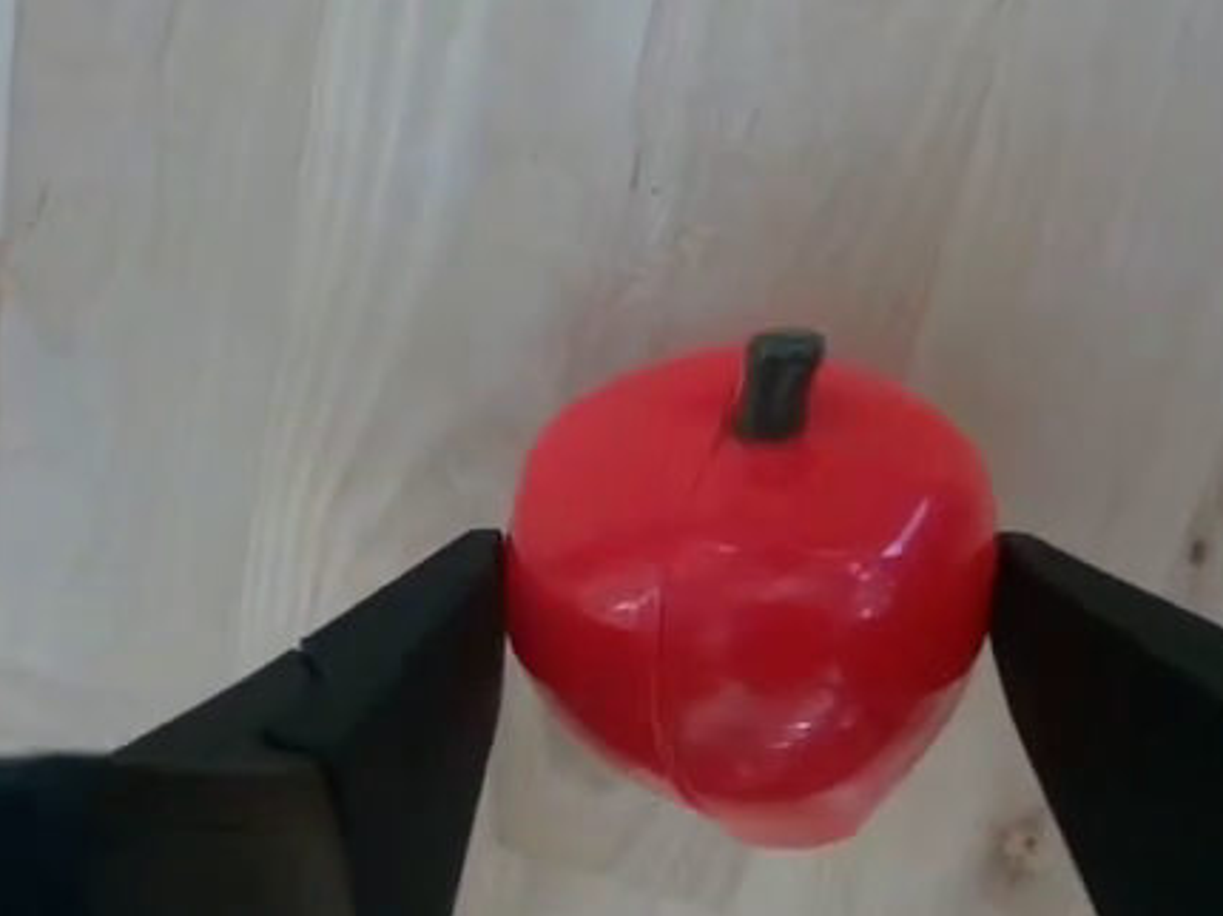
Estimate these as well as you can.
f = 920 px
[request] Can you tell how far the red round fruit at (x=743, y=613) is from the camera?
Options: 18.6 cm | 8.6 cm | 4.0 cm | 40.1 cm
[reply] 8.6 cm
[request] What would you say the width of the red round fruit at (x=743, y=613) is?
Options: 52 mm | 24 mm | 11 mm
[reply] 52 mm
